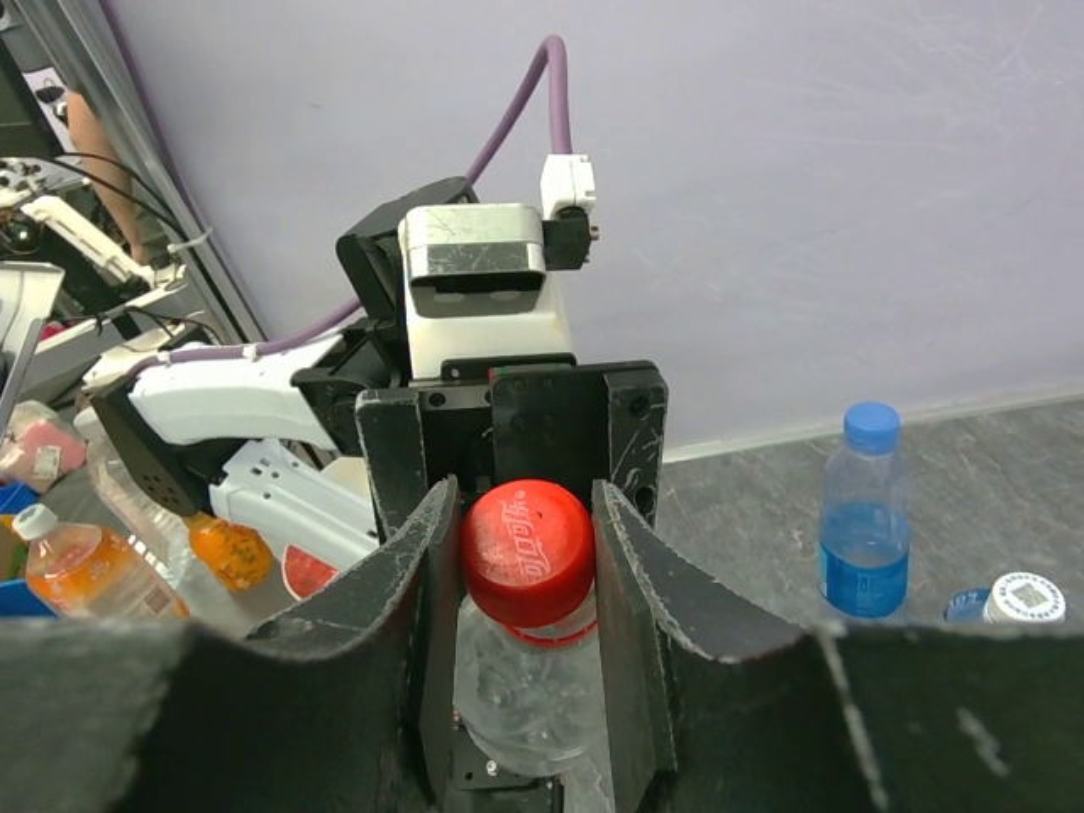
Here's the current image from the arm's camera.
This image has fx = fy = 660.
If they were exactly equal in size, which would fill less of the frame: the blue cap at column 871, row 424 or the red cap at column 529, row 537?
A. the blue cap B. the red cap
A
To guide a person at the camera from the red cap at column 529, row 537 to the white cap at column 1022, row 597, do I say go left or right?
A. left B. right
B
Suppose the arm on whichever side of the frame is closer handles the blue cap at column 871, row 424. Is that the left-side arm?
A. yes B. no
B
In a mirrored, selfie-style preview of this shot, which way from the blue cap at column 871, row 424 is the red cap at column 529, row 537: right or left?
A. left B. right
B
Cropping in from just one edge, from which edge, top or bottom, would the white cap at column 1022, row 597 survive longer than the blue cap at column 871, row 424?
A. bottom B. top
B
Which half of the picture (right or left) would you mask so that the white cap at column 1022, row 597 stays visible?
A. right B. left
B
